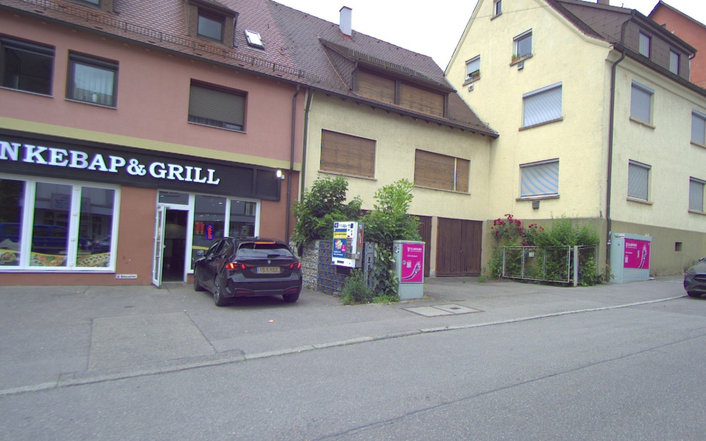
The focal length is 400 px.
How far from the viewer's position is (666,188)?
1691 cm

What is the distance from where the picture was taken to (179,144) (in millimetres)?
11496

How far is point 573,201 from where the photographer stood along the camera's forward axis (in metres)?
14.8

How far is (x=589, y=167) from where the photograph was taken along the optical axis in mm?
14450

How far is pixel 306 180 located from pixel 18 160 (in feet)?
25.7

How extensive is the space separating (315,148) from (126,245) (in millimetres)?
6601

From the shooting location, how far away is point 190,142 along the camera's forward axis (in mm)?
11644

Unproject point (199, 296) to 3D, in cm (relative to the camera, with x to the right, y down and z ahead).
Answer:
(-362, 172, 924)

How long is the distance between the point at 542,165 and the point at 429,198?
467 cm

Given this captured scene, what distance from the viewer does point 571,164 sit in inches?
591

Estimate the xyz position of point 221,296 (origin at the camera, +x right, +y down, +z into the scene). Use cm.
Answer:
(-265, 146, 792)

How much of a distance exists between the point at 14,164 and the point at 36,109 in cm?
140

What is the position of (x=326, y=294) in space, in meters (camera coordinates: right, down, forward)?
(-0.70, 1.84, 10.19)

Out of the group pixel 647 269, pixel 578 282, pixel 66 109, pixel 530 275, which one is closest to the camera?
pixel 66 109

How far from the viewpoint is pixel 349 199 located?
14.6 metres

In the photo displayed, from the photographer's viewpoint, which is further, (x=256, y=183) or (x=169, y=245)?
(x=169, y=245)

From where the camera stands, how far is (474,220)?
17963 millimetres

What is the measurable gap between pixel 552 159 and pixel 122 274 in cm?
1553

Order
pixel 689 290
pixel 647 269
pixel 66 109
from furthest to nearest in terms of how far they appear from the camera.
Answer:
pixel 647 269
pixel 689 290
pixel 66 109

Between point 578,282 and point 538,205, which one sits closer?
point 578,282

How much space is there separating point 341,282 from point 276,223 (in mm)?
4035

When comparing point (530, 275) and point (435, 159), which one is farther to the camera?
point (435, 159)

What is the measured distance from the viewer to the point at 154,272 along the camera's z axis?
1122 cm
